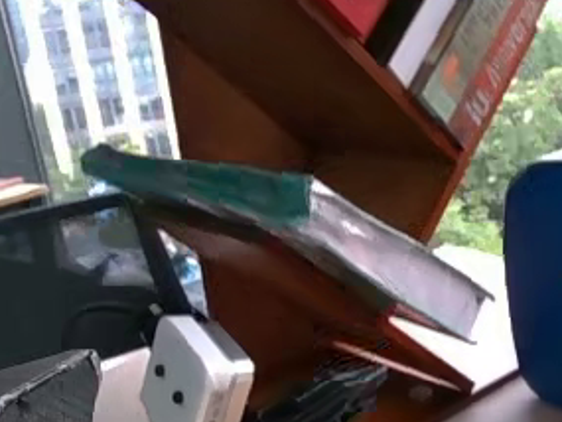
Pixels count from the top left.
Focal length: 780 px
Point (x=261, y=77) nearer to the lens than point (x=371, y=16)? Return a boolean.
false

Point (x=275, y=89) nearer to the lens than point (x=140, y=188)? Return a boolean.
false

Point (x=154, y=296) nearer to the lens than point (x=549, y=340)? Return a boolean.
false

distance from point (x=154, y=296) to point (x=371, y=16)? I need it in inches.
approximately 32.6 in

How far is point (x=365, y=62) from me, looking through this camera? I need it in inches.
approximately 17.8 in

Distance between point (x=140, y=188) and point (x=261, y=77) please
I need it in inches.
approximately 5.2 in

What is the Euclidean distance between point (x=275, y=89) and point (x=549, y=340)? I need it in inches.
approximately 9.8 in

